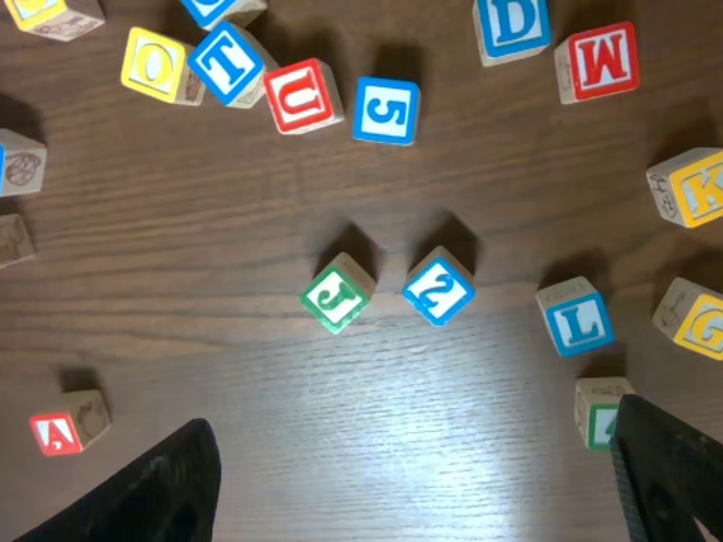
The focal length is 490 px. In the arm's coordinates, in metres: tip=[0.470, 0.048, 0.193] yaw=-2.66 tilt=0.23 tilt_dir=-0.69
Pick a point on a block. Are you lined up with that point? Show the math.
Block: at (701, 318)
Spot straight below the gripper: (432, 266)
Error right in the picture ≈ 0.141 m
Error up in the picture ≈ -0.026 m
Picture right, in the arm's axes = (cos(yaw), sin(yaw)) = (cos(-2.66), sin(-2.66)) = (-0.886, -0.463)
Picture up, in the arm's axes = (-sin(yaw), cos(yaw)) = (0.463, -0.886)
Move = error right × picture right + error up × picture up = 0.141 × (-0.886, -0.463) + (-0.026) × (0.463, -0.886) = (-0.137, -0.042) m
New position = tip + move = (0.470, 0.048) + (-0.137, -0.042) = (0.333, 0.006) m
Distance to move = √((-0.137)² + (-0.042)²) = 0.143 m
Lined up (within 0.02 m)? 0.143 ≥ 0.02, so no
